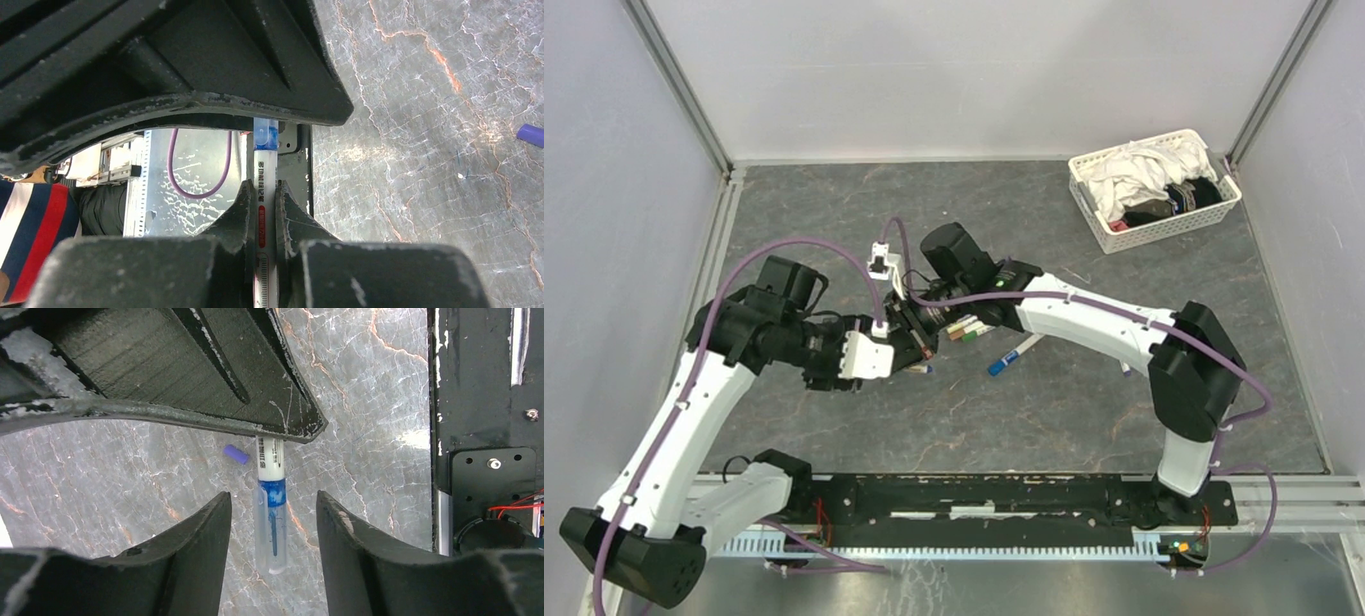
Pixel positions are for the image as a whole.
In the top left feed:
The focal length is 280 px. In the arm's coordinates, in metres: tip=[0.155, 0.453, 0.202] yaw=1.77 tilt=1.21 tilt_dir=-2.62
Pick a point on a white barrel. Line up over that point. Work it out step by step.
White barrel: pixel (263, 173)
Going straight down, the gripper lands at: (385, 197)
Error right in the picture ≈ 0.012 m (measured in the arm's xy plane; from this camera angle, the point appears left of the landing spot)
Error up in the picture ≈ 0.004 m
Picture right, in the arm's axes = (cos(yaw), sin(yaw)) = (cos(1.77), sin(1.77)) = (-0.198, 0.980)
Picture up, in the arm's axes = (-sin(yaw), cos(yaw)) = (-0.980, -0.198)
Move = error right × picture right + error up × picture up = 0.012 × (-0.198, 0.980) + 0.004 × (-0.980, -0.198) = (-0.006, 0.011) m
Target = tip + move = (0.155, 0.453) + (-0.006, 0.011) = (0.149, 0.464) m
Length of the move = √((-0.006)² + 0.011²) = 0.013 m
Lined up before moving (within 0.02 m)? 0.013 < 0.02, so yes
